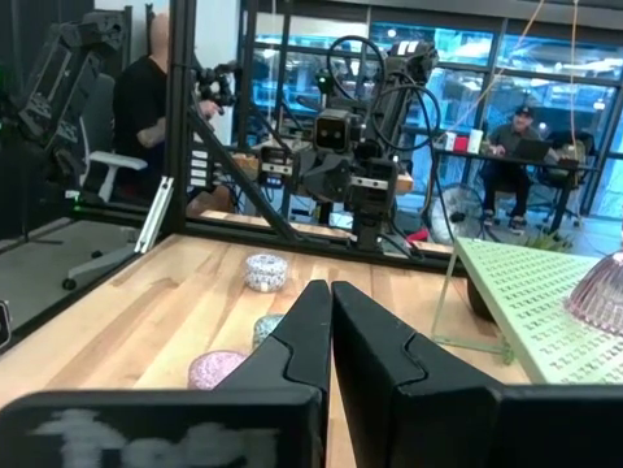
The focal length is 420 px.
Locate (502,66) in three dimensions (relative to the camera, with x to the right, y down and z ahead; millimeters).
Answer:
(1762, -1537, 3904)

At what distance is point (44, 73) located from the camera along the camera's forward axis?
27.23 inches

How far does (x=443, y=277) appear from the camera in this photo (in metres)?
0.742

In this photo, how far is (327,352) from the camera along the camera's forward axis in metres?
0.069

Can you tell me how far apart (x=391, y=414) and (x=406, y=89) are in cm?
71.3

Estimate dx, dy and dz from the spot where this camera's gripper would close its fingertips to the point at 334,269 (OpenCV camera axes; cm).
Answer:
(3.1, 4.3, 61.1)

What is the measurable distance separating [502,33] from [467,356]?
415.6cm

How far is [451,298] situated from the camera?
0.665 metres

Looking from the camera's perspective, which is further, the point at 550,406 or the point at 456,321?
the point at 456,321

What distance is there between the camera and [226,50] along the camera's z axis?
3.397 meters

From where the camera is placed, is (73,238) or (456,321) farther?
(73,238)

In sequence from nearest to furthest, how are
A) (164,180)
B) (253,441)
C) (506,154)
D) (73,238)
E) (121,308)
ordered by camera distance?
(253,441) → (121,308) → (164,180) → (73,238) → (506,154)

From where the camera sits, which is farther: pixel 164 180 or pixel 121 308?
pixel 164 180

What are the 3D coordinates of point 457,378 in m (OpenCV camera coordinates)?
(0.021, 0.021, 0.060)

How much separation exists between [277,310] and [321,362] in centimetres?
50.5

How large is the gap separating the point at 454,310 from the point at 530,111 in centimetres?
390.4

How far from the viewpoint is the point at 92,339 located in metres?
0.441

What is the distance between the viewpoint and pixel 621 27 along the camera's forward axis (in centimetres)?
380.1

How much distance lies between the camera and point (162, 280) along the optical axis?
23.62 inches

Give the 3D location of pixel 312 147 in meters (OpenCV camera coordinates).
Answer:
(0.000, -0.117, 0.568)

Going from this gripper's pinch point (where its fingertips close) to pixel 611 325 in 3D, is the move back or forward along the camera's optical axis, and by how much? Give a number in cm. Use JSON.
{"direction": "forward", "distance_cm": 20.9}

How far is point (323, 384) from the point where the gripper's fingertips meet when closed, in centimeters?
5.0

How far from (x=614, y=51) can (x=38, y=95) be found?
15.483 ft

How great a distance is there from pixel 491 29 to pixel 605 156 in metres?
1.656

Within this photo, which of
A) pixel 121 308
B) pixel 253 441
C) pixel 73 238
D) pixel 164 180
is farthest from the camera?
pixel 73 238

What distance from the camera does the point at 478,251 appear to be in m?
0.461

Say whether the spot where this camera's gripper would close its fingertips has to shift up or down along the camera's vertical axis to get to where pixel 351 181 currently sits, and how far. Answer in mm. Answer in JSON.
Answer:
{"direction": "up", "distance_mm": 86}
